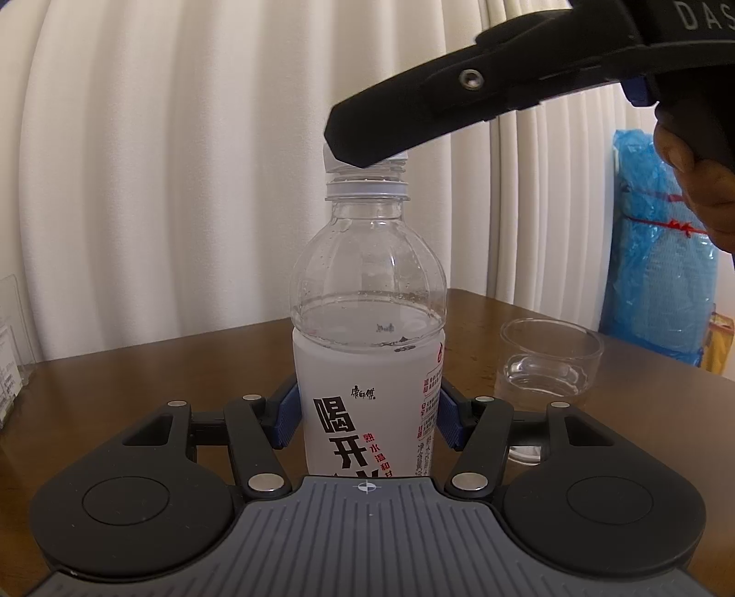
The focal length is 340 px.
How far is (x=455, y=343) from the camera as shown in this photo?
0.423 metres

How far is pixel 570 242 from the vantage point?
34.42 inches

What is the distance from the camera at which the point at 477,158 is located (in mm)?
657

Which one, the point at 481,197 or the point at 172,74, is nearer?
the point at 172,74

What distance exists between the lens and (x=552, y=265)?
0.846 metres

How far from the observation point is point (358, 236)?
10.7 centimetres

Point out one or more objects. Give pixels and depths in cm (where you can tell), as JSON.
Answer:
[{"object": "bottle", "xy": [368, 294], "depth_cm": 10.2}, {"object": "clear cup", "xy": [549, 363]}, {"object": "brown table", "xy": [138, 368], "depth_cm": 34.1}]

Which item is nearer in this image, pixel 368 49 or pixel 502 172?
pixel 368 49

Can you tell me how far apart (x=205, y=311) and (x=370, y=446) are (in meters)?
0.434

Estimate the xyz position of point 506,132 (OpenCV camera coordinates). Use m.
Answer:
(0.297, -0.375, 0.629)

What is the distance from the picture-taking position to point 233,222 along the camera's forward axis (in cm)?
46.1

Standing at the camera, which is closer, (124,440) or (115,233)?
(124,440)

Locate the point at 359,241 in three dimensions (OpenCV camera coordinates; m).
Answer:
(-0.002, -0.021, 0.106)

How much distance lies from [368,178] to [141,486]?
0.332 ft

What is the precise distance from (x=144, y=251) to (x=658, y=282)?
1392mm

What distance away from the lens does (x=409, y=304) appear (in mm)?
102

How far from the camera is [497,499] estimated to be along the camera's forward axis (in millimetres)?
57

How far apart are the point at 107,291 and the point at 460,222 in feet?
2.123
